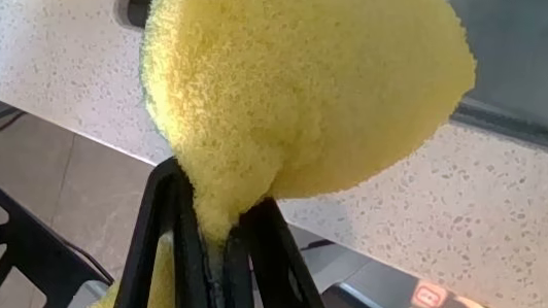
> Who's farther from the camera here, pixel (414,228) or pixel (54,28)?
Pixel (54,28).
> Camera distance of pixel (473,142)?
44.0 cm.
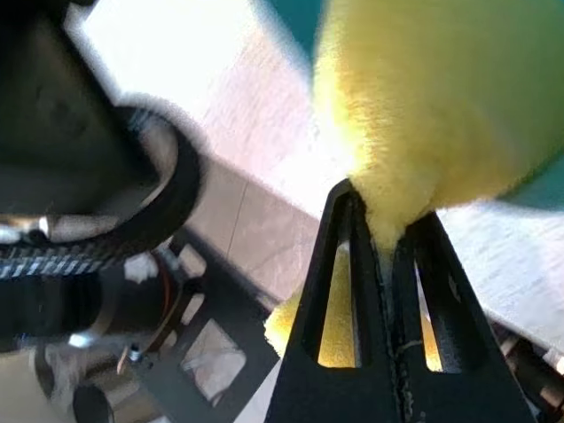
> Who's farther from the camera here, pixel (105,29) or pixel (114,329)?
Pixel (105,29).
> Camera distance of pixel (170,348)?
56.1 cm.
